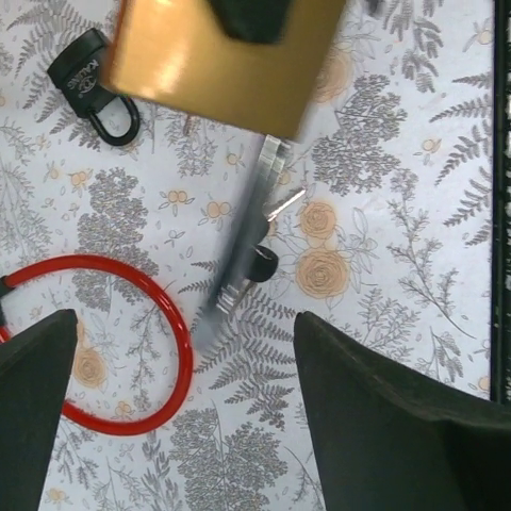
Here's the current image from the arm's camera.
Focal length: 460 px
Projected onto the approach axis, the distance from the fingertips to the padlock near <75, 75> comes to 270 millimetres.
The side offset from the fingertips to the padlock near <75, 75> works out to 92 millimetres to the left.
